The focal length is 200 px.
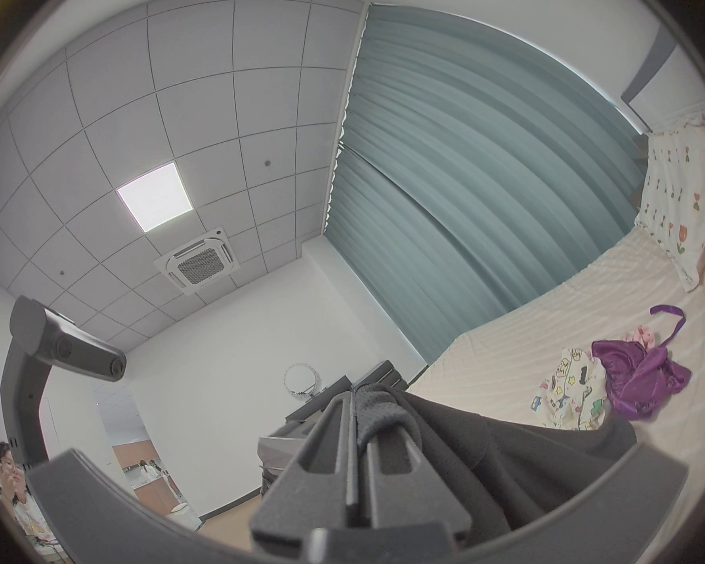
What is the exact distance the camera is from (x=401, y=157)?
5.776ft

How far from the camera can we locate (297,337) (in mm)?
3111

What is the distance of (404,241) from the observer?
7.499 feet

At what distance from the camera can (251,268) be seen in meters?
3.183

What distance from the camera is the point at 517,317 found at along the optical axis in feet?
3.541

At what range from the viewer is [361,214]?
2.640 m

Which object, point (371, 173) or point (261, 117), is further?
point (371, 173)

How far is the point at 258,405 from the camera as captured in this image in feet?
8.270

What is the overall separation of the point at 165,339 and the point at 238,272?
175.2 cm

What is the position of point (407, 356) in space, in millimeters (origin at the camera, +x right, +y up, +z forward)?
(855, -1133, 2985)

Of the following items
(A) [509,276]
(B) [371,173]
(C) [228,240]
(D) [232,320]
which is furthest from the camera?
(D) [232,320]

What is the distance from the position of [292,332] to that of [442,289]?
2302 millimetres

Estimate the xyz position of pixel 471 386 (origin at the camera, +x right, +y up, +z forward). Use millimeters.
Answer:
(581, -503, 846)

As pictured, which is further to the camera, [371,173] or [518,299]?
[371,173]

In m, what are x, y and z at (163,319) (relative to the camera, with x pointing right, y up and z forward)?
(-2.980, -0.571, 2.493)

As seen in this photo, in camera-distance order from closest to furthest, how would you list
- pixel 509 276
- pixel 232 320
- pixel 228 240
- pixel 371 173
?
1. pixel 509 276
2. pixel 371 173
3. pixel 228 240
4. pixel 232 320

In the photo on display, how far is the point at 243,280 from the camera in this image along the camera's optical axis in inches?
128.31

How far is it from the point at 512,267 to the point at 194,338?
13.789 ft

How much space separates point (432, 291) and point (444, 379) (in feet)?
4.158

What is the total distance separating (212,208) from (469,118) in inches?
99.74

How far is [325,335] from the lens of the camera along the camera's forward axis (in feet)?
10.524

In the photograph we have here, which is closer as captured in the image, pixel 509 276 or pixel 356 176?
pixel 509 276

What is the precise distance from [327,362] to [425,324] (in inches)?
61.03
